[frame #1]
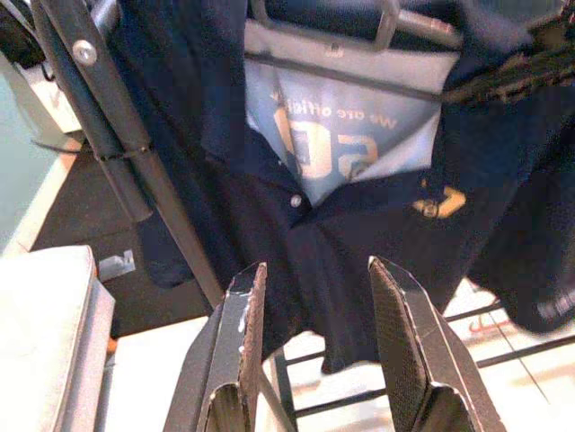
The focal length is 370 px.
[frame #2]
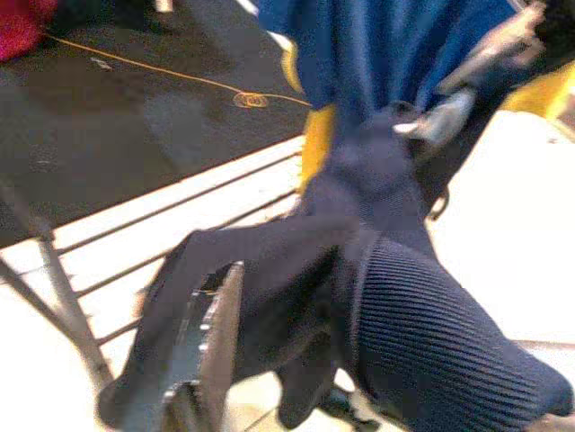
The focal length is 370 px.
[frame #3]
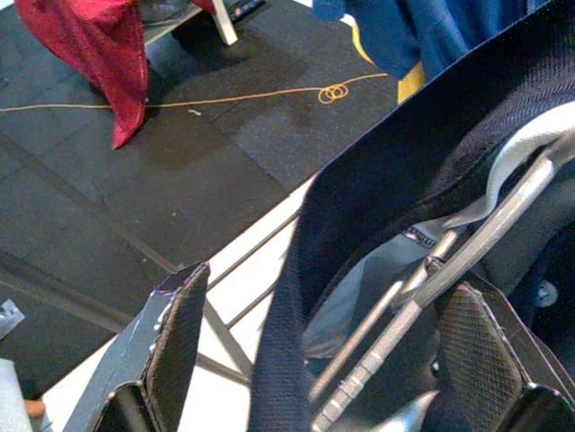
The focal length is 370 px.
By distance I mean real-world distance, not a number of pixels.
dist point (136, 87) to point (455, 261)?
Estimated: 110.3cm.
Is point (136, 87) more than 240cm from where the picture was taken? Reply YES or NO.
NO.
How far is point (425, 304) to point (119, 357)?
Estimated: 7.3cm.
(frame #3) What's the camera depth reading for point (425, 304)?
I'd say 9.4cm.
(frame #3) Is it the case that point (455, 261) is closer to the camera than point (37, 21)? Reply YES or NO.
YES.
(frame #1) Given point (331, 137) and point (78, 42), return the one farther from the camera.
Point (331, 137) is the farther one.
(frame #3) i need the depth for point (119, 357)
About 6.9cm.
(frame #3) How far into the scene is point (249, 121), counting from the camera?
It's 105.7cm away.
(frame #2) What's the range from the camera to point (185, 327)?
That's 7.0cm.
